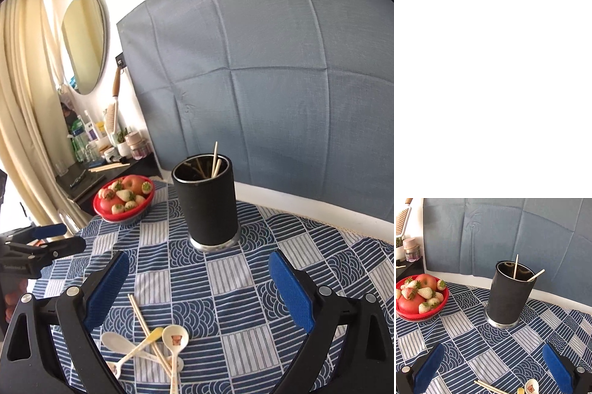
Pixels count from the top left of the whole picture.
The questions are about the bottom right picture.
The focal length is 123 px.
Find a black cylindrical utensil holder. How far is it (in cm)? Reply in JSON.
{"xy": [509, 297], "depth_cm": 28.2}
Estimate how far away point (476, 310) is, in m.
0.38
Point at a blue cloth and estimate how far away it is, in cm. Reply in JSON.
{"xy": [533, 230], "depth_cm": 33.9}
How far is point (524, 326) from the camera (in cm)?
37.4
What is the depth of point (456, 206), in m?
0.30
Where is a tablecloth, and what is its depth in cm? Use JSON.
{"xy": [483, 349], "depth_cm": 29.8}
